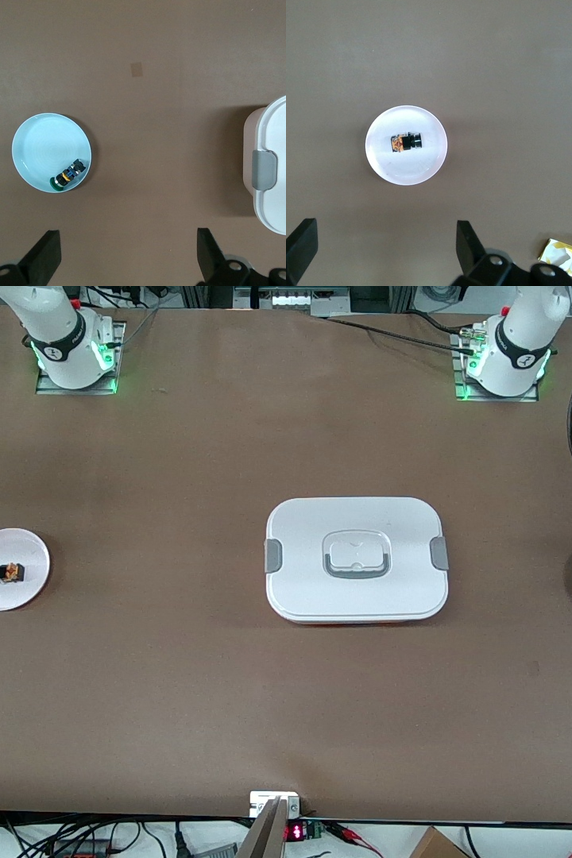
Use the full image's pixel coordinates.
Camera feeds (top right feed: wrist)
The fingertips would come level with the pink plate near (391, 165) after a forward move of 0.392 meters.
